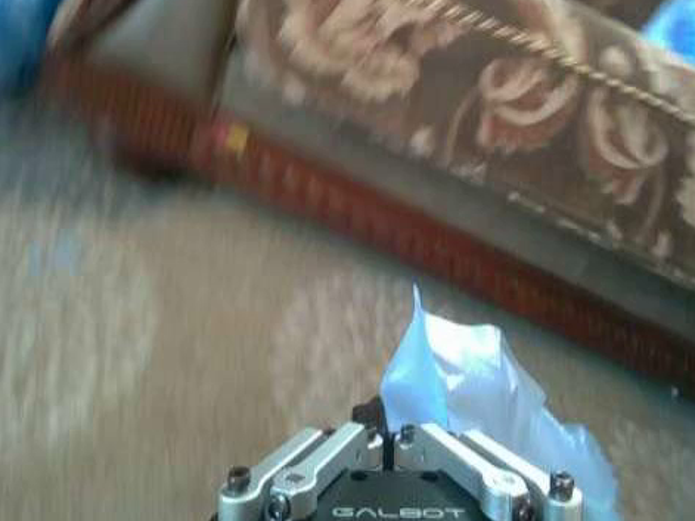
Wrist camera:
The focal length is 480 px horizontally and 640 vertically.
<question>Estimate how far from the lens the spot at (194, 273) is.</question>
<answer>783 mm.</answer>
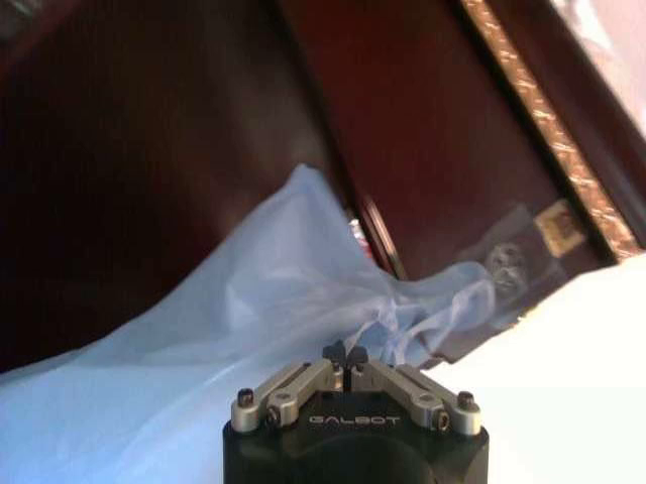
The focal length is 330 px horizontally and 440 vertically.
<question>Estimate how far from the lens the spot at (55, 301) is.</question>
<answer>338 mm.</answer>
